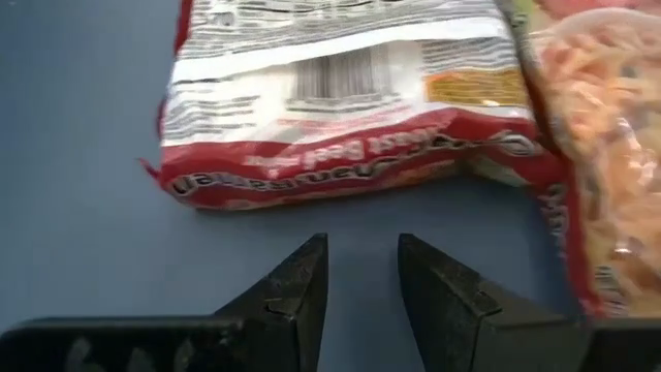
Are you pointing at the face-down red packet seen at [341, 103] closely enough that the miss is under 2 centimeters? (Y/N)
N
